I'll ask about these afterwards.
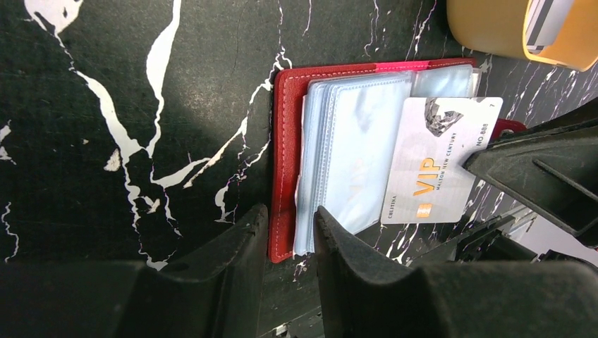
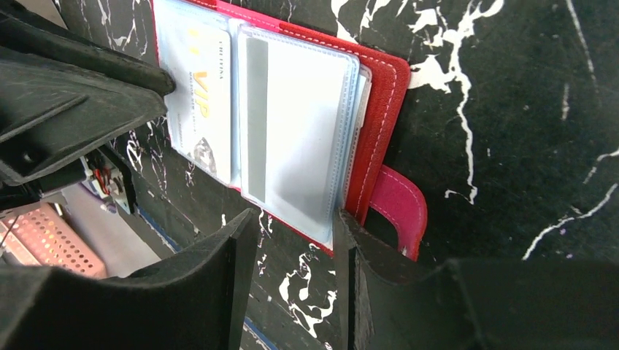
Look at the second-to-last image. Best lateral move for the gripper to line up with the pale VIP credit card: right.
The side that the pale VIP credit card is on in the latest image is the left.
